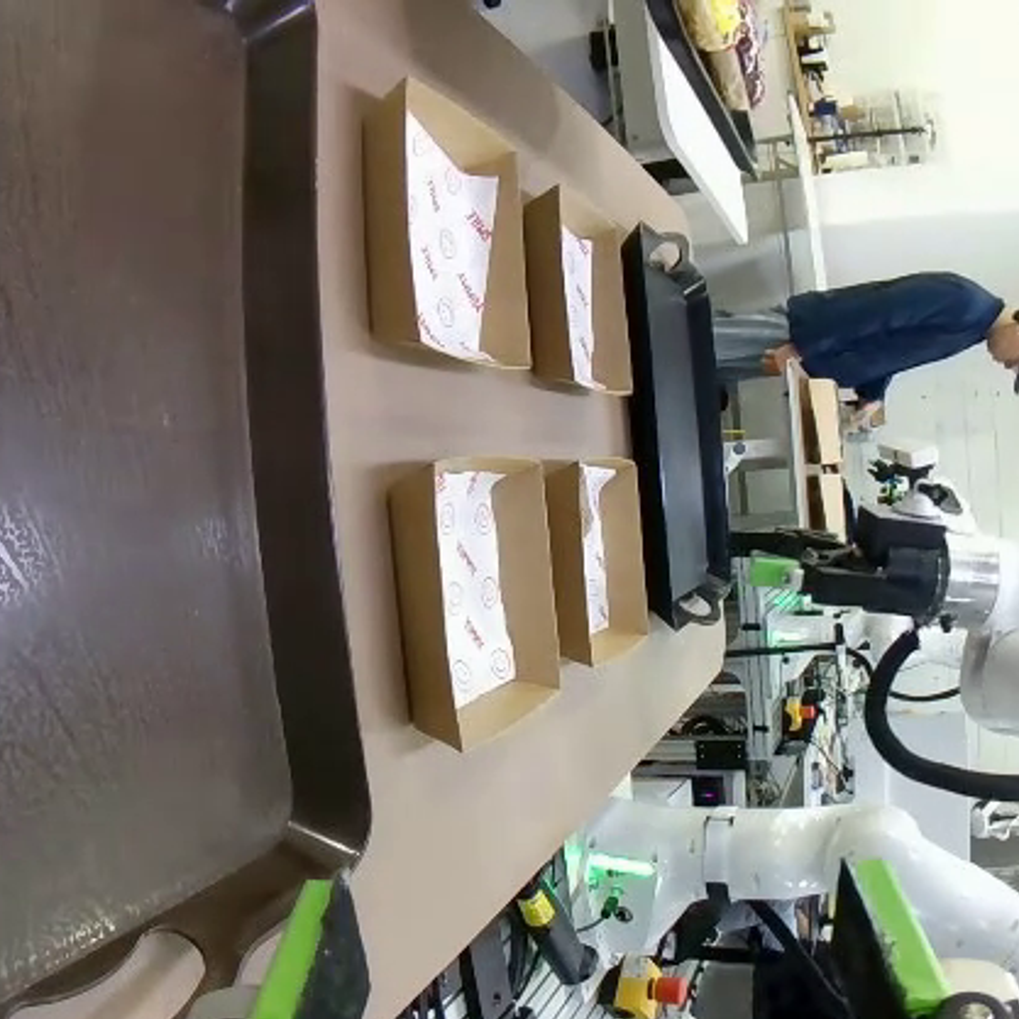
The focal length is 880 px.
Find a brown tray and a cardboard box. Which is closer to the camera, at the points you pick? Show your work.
Brown tray: pixel (103, 739), depth ~ 24.7 cm
Cardboard box: pixel (428, 641), depth ~ 42.8 cm
Comparison: 24.7 < 42.8
Closer to the camera: brown tray
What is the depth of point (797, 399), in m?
2.12
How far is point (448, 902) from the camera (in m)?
0.46
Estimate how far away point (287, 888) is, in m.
0.31
